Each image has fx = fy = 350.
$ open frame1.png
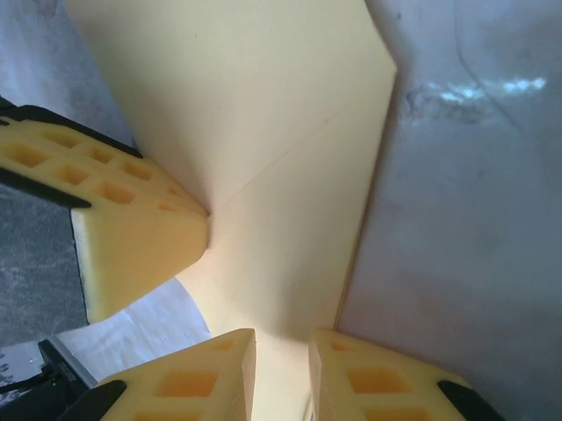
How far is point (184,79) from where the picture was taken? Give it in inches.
3.9
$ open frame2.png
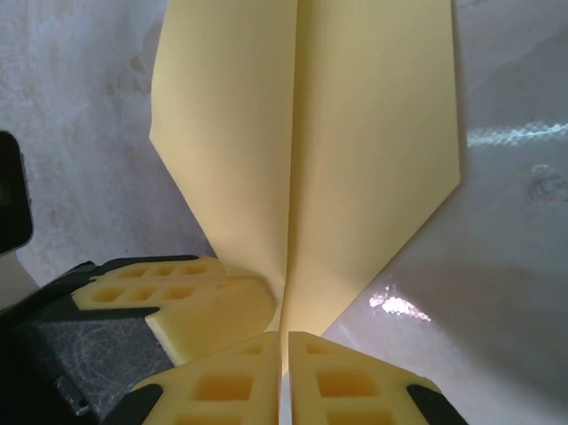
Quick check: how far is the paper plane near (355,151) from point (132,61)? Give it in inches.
5.2
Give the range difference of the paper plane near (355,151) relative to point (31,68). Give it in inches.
-7.0
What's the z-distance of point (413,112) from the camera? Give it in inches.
3.4
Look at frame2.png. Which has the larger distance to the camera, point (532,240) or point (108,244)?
point (108,244)
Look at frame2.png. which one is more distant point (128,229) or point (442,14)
point (128,229)
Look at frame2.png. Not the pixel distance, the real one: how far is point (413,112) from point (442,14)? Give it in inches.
0.9
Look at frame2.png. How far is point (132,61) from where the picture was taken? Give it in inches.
6.8
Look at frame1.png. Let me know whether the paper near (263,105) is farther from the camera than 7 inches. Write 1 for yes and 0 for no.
0
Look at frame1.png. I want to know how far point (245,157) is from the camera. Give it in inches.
3.6
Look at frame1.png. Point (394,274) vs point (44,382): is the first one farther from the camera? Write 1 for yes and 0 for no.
0
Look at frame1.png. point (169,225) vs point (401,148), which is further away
point (169,225)
